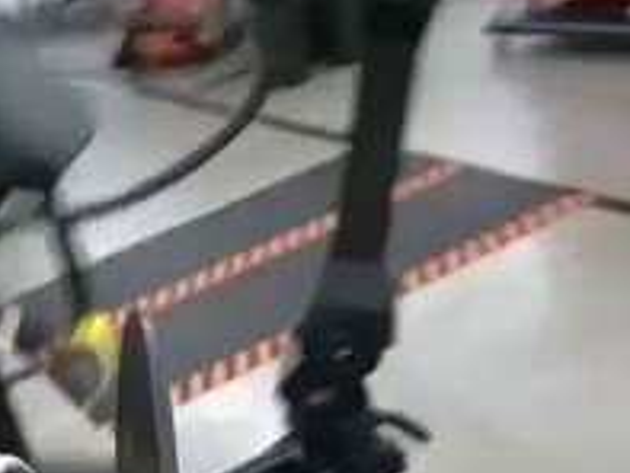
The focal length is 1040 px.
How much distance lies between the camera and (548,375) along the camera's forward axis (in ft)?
7.455

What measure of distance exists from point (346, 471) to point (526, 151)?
279.5 cm

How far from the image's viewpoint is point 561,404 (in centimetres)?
216.4

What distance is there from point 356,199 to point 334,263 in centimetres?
4.9

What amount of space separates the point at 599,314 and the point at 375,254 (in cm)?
186.3

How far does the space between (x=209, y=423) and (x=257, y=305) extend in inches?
21.86

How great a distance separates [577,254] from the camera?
275.9cm

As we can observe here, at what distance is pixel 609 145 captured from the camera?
11.009ft

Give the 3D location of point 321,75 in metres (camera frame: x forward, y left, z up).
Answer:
(4.706, 0.001, 0.683)

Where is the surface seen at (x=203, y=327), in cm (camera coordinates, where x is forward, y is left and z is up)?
(266.2, 28.9, -23.2)

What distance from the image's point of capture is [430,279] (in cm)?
277.7

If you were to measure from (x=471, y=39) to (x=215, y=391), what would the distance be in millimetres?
2785

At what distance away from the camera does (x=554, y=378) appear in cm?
225.5

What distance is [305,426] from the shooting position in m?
0.764

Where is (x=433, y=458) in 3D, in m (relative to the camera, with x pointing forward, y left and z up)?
(2.065, -0.221, -0.432)

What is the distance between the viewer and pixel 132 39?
5284 mm

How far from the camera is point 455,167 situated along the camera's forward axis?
3.444 metres
